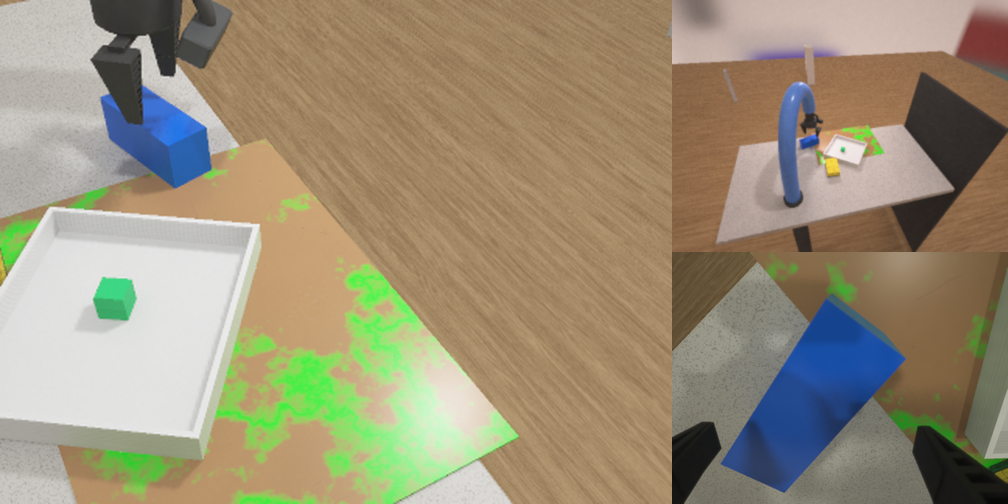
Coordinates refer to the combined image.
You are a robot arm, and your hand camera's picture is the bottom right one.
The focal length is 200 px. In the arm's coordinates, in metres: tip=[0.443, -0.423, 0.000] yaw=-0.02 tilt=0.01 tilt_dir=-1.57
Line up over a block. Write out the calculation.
Block: pixel (813, 395)
Going straight down, the gripper lands at: (821, 405)
Gap right in the image ≈ -0.004 m
Gap up in the image ≈ 0.005 m
Image right, in the arm's axes = (cos(yaw), sin(yaw)) = (cos(-0.02), sin(-0.02)) = (1.000, -0.020)
Image up, in the arm's axes = (-sin(yaw), cos(yaw)) = (0.020, 1.000)
Move = gap right * image right + gap up * image up = -0.004 * (1.000, -0.020) + 0.005 * (0.020, 1.000) = (-0.004, 0.005) m
New position = tip + move = (0.443, -0.423) + (-0.004, 0.005) = (0.439, -0.418) m
Length of the move = sqrt((-0.004)^2 + 0.005^2) = 0.006 m
Lined up before moving (within 0.02 m)? 0.006 < 0.02, so yes
